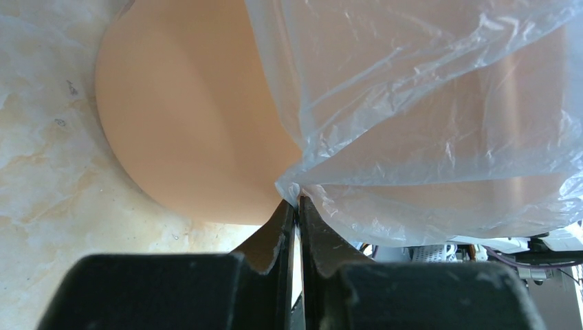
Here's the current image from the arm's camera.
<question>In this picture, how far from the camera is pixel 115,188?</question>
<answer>8.5 inches.</answer>
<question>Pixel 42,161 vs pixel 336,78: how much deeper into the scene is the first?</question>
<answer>2.2 inches.</answer>
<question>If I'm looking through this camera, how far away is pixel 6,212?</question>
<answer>6.5 inches.</answer>
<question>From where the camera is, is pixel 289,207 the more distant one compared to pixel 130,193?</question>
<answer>No.</answer>
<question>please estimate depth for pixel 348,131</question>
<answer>5.0 inches.</answer>
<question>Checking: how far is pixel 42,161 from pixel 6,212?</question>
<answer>1.3 inches.</answer>
